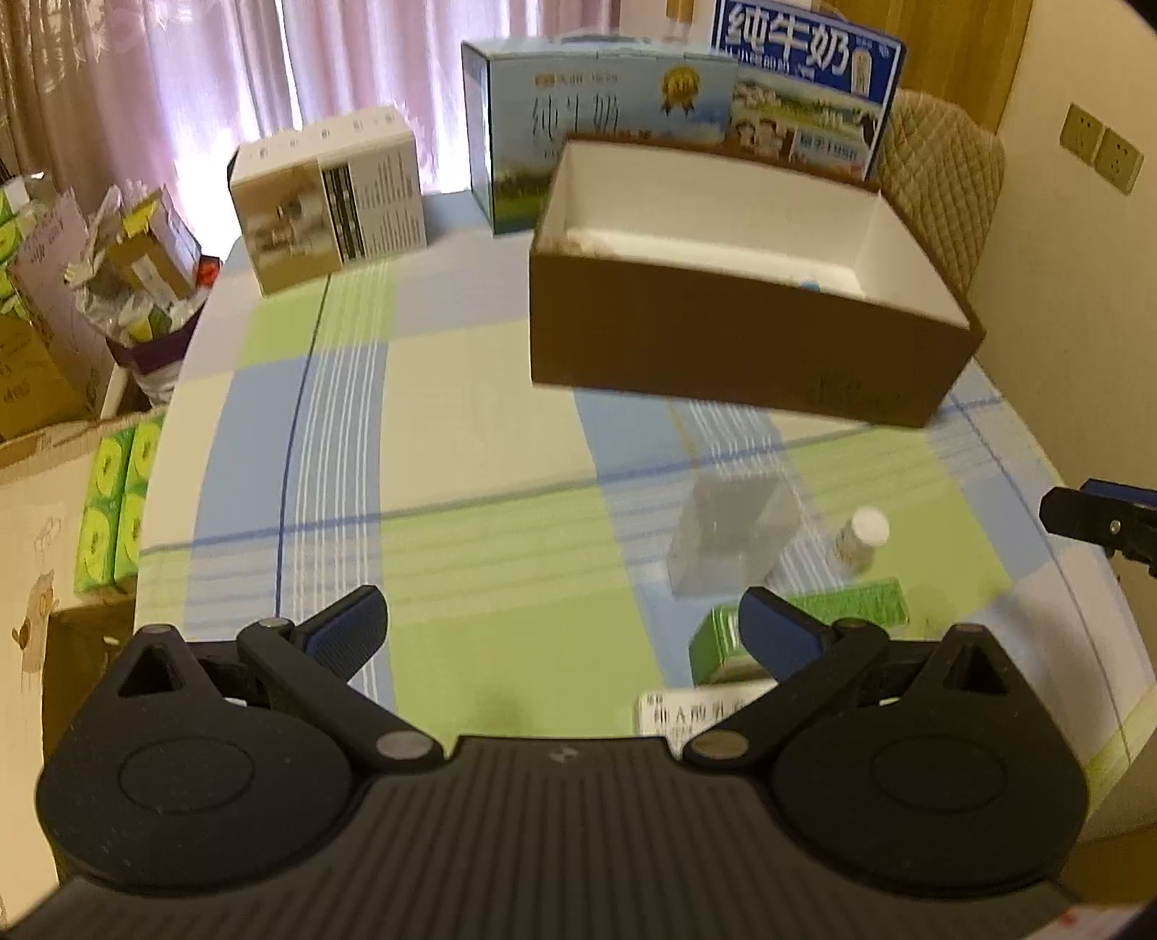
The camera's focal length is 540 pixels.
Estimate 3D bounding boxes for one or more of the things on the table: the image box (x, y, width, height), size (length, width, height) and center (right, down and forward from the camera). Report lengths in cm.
clear plastic container: [667, 473, 133, 123], [5.8, 3.5, 8.3], [8.1, 4.3, 29.5] cm
small white bottle: [833, 506, 57, 67], [2.9, 2.8, 4.8], [17.9, 5.0, 31.7] cm

